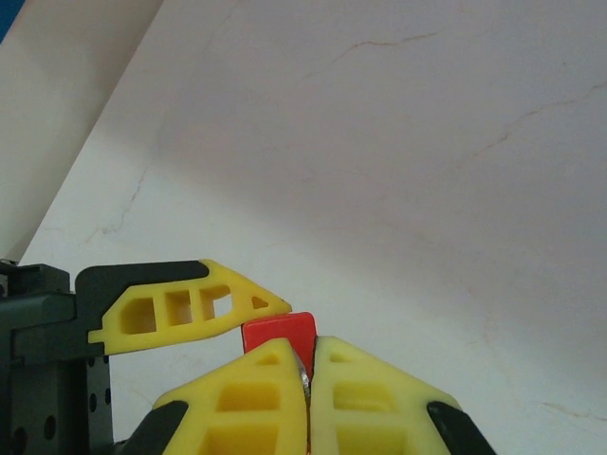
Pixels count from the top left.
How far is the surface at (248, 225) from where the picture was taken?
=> Roughly 32.0 centimetres from the viewpoint.
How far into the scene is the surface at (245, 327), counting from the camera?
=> I'd estimate 10.3 centimetres.
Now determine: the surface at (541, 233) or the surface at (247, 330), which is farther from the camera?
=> The surface at (541, 233) is further.
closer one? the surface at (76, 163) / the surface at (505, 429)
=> That's the surface at (505, 429).
